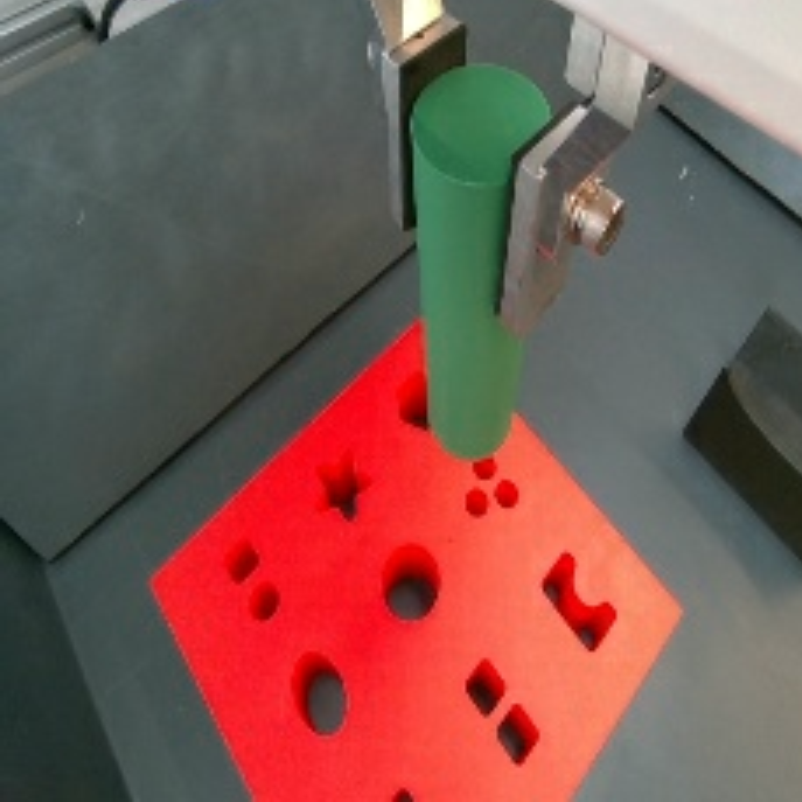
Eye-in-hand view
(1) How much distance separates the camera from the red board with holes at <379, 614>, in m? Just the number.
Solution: 0.325
